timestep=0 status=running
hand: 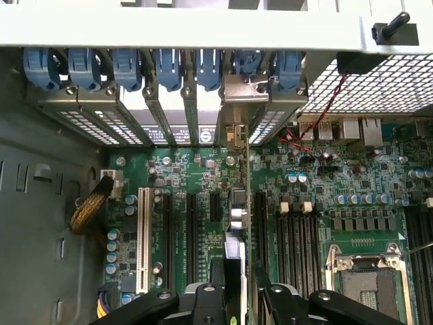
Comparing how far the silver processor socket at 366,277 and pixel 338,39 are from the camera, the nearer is pixel 338,39.
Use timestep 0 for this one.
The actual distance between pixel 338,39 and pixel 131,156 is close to 193 millimetres.
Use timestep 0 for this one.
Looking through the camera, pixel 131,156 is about 245 millimetres away.
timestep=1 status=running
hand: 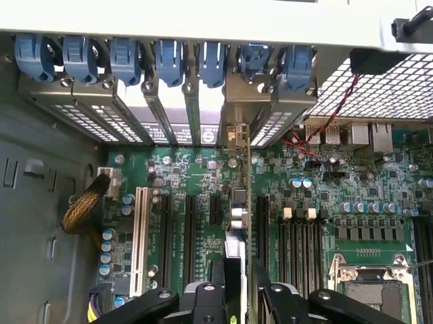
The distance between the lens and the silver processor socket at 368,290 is 225 millimetres.
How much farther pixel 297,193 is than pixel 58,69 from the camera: 109 millimetres.
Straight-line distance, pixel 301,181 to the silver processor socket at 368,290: 108 millimetres.
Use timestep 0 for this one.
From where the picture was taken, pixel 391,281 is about 237 millimetres away.
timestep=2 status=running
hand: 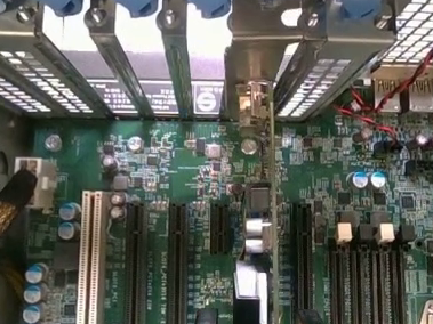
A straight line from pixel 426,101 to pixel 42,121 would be 196 millimetres long.
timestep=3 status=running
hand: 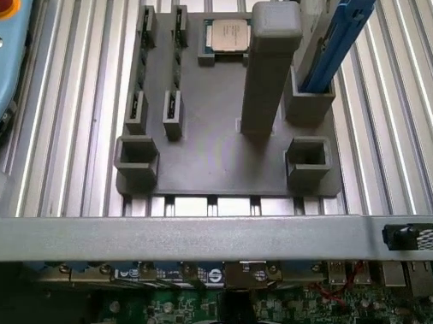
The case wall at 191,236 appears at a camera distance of 125 millimetres.
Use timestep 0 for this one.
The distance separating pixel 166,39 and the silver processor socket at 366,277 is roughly 253 millimetres.
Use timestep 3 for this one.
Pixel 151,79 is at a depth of 355 millimetres.
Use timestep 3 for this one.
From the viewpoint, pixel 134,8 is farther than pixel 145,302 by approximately 154 millimetres.
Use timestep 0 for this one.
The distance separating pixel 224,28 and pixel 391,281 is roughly 259 millimetres.
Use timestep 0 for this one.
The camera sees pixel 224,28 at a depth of 102 millimetres.
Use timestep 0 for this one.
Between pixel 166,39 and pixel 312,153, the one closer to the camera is pixel 166,39.
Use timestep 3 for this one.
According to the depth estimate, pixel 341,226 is 126 millimetres from the camera.
